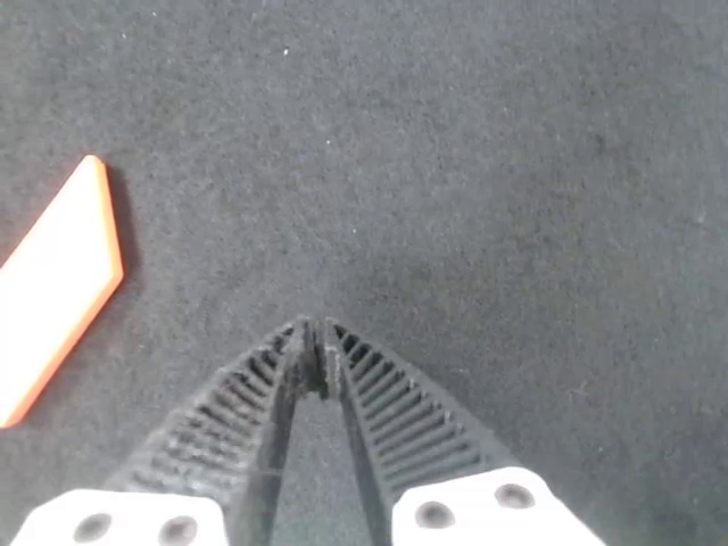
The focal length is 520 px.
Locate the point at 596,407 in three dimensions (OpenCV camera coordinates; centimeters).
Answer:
(6.8, 4.0, 14.7)

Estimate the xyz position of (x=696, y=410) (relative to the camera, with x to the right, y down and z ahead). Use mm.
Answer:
(97, 41, 148)

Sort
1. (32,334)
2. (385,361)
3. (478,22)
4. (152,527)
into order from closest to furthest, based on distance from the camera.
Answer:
(152,527), (385,361), (32,334), (478,22)

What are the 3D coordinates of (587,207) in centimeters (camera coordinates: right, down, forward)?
(6.8, -1.7, 15.3)

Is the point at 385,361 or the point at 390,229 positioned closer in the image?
the point at 385,361

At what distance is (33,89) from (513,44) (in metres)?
0.143

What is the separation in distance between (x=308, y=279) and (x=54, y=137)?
8.4 cm

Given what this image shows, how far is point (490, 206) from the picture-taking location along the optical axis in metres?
0.152

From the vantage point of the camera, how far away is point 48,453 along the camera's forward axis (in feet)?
0.458

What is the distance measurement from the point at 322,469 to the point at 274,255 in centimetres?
6.1

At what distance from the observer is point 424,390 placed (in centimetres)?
9.9

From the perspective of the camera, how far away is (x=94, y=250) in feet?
0.461

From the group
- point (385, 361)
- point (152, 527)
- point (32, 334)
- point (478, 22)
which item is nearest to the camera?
point (152, 527)

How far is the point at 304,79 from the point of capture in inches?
6.07

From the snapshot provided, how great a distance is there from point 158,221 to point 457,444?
104mm

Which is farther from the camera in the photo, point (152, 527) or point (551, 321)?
point (551, 321)

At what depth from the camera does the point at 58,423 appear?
14.1 centimetres

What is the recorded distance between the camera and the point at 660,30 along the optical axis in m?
0.160

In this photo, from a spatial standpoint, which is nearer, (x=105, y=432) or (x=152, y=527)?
(x=152, y=527)

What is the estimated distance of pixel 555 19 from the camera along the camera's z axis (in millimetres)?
159

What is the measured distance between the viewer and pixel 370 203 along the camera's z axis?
0.151 metres

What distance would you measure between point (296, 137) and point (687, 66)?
0.122m

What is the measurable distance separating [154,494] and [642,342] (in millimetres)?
134
